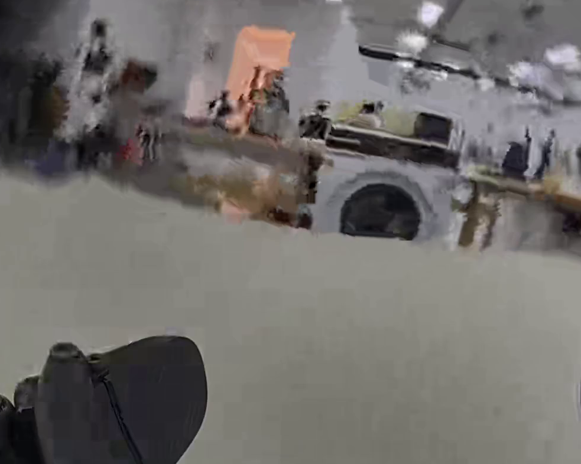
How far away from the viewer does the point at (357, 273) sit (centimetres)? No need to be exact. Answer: The point at (357, 273) sits about 73 centimetres away.
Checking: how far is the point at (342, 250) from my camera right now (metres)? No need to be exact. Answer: Around 0.86 metres.
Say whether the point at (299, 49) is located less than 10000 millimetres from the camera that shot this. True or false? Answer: true
